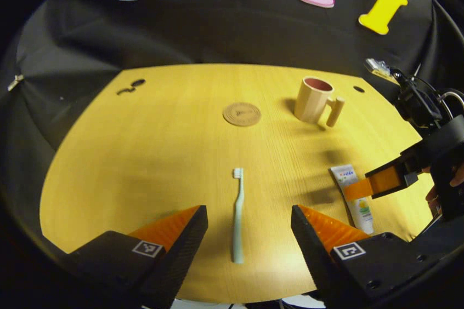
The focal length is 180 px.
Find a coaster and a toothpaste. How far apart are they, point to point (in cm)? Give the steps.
Coaster: pixel (241, 114), depth ~ 43.6 cm
Toothpaste: pixel (343, 171), depth ~ 30.3 cm
Offset in the image plane ~ 24.8 cm
Depth offset = 43.6 - 30.3 = 13.3 cm
Distance = sqrt(offset in the image plane**2 + depth offset**2) = sqrt(24.8**2 + 13.3**2) = 28.1 cm
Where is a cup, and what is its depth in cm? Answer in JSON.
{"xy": [316, 90], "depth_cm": 33.9}
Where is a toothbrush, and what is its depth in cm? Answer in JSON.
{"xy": [238, 259], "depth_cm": 17.8}
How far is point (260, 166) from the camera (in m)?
0.316
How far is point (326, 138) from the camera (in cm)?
38.8
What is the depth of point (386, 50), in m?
0.564
